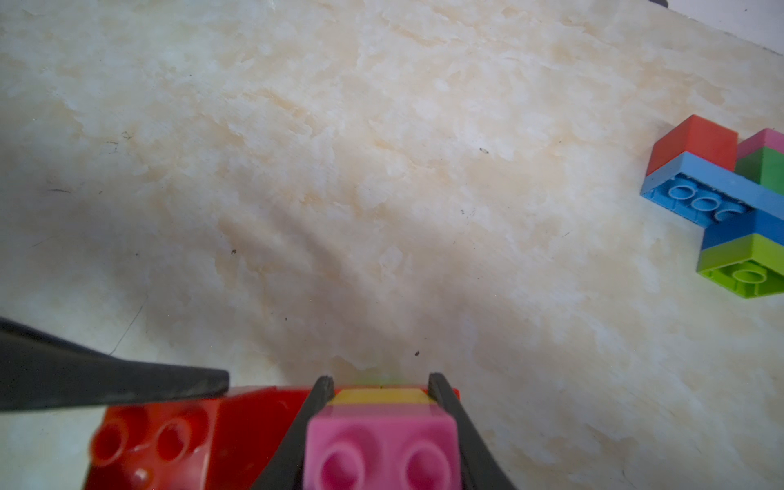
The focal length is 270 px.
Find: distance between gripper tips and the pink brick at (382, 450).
Roughly 4cm.
